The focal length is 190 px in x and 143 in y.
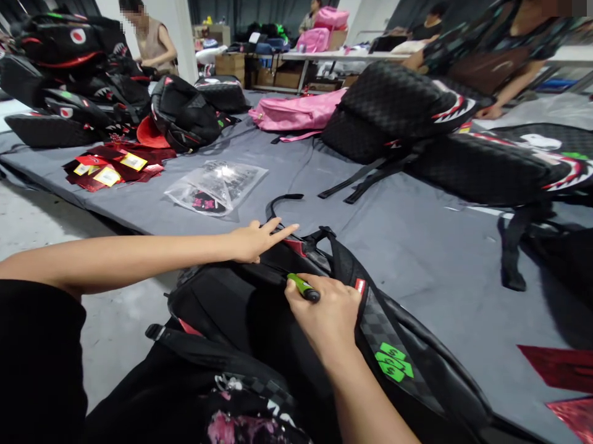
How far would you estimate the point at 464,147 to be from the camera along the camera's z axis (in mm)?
780

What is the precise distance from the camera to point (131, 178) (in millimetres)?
589

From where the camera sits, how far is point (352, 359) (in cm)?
25.9

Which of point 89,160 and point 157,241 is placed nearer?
point 157,241

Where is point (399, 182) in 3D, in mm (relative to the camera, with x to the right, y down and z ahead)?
(332, -184, 856)

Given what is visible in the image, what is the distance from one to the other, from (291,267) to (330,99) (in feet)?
3.72

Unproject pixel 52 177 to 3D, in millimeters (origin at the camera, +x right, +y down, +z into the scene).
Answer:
(-933, -240, 498)

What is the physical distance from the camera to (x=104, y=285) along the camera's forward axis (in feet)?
0.48

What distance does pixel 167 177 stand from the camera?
2.098 ft

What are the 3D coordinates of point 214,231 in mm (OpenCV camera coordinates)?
(-219, 34, 498)

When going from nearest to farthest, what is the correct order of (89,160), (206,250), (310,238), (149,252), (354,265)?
1. (149,252)
2. (206,250)
3. (354,265)
4. (310,238)
5. (89,160)

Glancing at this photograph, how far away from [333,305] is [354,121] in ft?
2.67

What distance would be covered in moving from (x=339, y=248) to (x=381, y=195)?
45.7 cm

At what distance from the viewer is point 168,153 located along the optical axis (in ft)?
2.43

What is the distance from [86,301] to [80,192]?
948 millimetres

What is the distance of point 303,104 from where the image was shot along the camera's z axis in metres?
1.04

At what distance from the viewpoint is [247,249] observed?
0.951ft

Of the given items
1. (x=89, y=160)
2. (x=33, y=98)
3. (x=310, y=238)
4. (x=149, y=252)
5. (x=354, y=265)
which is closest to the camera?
(x=149, y=252)

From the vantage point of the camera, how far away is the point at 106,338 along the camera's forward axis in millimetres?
732

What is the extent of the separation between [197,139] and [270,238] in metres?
0.74

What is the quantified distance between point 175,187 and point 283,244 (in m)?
0.40

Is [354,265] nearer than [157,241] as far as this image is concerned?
No

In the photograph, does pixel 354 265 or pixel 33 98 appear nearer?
pixel 354 265
